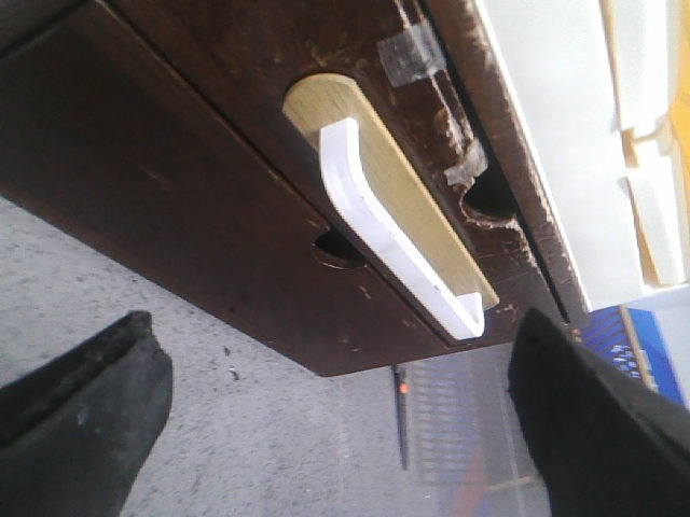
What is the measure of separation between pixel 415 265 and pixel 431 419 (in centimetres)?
44.8

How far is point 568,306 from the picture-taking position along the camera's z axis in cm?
33.2

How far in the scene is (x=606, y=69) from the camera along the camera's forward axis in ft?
0.617

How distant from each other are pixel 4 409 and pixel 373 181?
6.52 inches

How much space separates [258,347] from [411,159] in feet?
0.668

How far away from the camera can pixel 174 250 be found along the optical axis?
266mm

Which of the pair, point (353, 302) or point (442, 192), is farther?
point (353, 302)

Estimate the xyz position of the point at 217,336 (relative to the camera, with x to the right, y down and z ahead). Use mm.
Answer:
(-80, 64, 331)

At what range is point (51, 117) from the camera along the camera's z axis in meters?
0.194

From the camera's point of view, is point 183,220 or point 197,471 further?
point 197,471

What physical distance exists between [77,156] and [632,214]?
9.96 inches

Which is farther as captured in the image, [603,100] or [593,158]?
[593,158]

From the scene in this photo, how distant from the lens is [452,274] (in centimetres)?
28.4

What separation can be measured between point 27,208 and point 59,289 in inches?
1.54

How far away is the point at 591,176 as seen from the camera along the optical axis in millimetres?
237

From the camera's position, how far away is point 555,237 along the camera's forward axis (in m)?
0.268

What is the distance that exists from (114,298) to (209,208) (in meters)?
0.081

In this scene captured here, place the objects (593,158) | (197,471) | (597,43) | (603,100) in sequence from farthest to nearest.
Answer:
1. (197,471)
2. (593,158)
3. (603,100)
4. (597,43)

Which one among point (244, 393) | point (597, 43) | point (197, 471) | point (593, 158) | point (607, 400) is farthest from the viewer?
point (244, 393)

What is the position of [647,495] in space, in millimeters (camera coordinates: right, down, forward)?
(38, 33, 67)

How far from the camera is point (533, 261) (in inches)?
11.20

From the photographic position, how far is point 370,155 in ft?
0.678

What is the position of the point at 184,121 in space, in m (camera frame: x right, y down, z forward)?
(-0.059, -0.042, 0.195)
